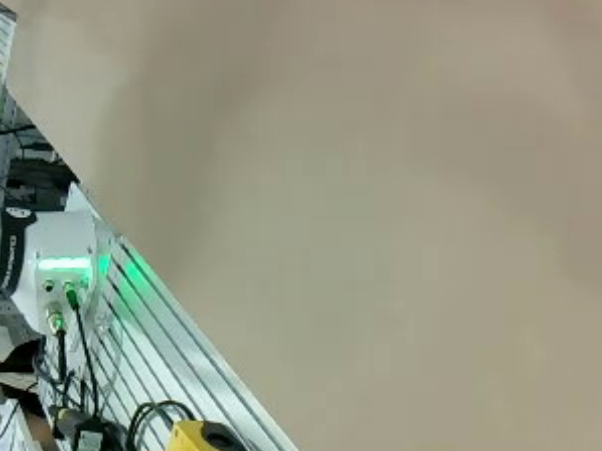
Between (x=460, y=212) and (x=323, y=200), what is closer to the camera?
(x=460, y=212)

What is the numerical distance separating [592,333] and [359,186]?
5.75 inches

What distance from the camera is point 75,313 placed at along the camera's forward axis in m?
1.026

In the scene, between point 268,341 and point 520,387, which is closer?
point 520,387

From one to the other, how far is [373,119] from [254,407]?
396 millimetres

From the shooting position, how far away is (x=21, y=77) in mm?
1004

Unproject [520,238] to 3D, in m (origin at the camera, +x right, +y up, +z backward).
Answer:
(0.084, -0.004, -0.271)

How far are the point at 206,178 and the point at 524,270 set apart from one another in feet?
0.870

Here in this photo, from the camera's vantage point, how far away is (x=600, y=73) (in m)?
0.248

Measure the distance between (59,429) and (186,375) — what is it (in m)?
0.407

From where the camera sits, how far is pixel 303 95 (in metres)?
0.400

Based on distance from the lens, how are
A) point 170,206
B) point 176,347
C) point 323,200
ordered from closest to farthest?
point 323,200 < point 170,206 < point 176,347

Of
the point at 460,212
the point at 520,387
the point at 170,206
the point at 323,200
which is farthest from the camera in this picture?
the point at 170,206

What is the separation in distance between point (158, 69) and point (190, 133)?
3.74 inches

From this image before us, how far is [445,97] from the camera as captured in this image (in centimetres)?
31.2

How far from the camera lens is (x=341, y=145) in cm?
36.9

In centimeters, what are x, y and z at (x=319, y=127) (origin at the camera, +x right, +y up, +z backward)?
(1.0, 5.2, -38.5)

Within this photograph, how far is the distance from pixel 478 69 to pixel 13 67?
94.3 cm

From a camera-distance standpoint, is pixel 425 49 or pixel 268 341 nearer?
pixel 425 49

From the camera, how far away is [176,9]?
0.556 metres

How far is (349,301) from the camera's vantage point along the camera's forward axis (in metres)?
0.351

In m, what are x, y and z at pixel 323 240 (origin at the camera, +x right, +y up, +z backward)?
(0.011, -0.008, -0.372)

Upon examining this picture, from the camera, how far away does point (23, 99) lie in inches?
38.43
